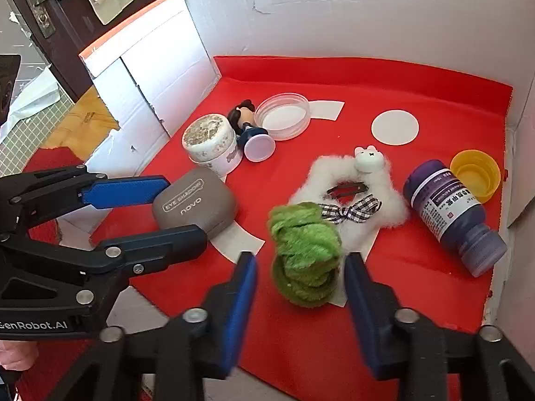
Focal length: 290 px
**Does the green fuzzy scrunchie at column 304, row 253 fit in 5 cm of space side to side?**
Yep.

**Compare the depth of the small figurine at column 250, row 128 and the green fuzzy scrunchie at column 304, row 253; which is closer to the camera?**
The green fuzzy scrunchie.

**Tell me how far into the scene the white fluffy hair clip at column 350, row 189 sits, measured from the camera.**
About 15.1 cm.

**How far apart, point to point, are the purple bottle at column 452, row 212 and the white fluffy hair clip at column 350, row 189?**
About 5.6 cm.

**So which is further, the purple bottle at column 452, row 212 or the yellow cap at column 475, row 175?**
The yellow cap.

